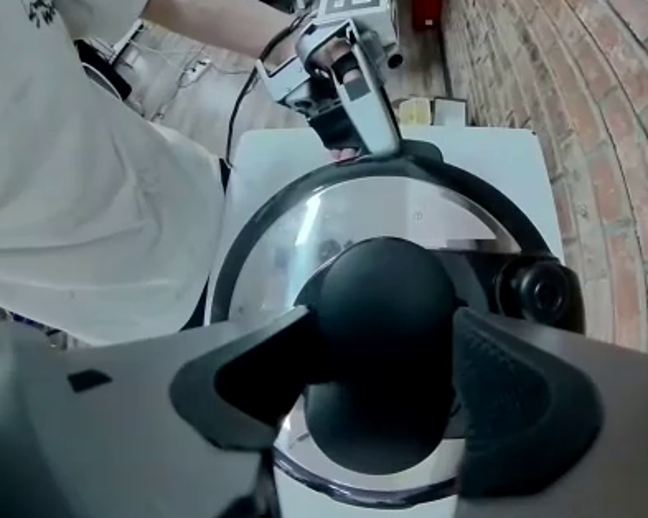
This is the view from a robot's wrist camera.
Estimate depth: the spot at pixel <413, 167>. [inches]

about 6.3 in

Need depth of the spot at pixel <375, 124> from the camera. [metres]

about 0.168 m

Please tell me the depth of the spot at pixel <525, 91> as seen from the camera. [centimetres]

about 36.3 cm

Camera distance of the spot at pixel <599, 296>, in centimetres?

about 23.9 cm

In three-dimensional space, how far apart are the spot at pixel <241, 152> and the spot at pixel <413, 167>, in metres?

about 0.424 m

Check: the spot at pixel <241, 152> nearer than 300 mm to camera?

nope

